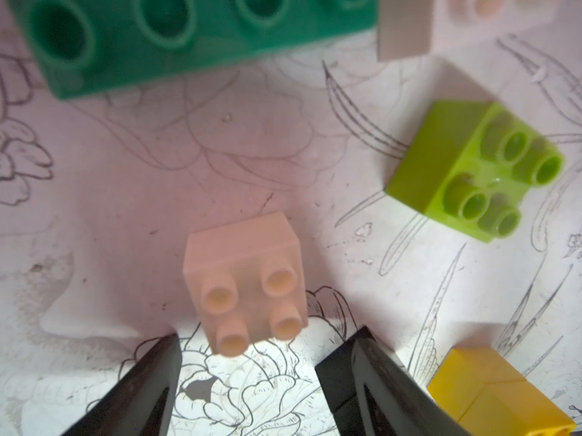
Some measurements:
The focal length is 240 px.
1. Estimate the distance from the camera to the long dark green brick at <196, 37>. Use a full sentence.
The estimated depth of the long dark green brick at <196, 37> from the camera is 4.2 cm.
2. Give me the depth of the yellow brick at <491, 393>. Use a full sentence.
The yellow brick at <491, 393> appears at a camera distance of 12.6 cm.
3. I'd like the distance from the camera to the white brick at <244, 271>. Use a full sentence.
In camera coordinates, the white brick at <244, 271> has a depth of 6.5 cm.
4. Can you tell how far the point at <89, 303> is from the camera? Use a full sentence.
From where the picture was taken, the point at <89, 303> is about 7.7 cm away.
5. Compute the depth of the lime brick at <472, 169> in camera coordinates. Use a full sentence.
The photo places the lime brick at <472, 169> at a depth of 7.2 cm.
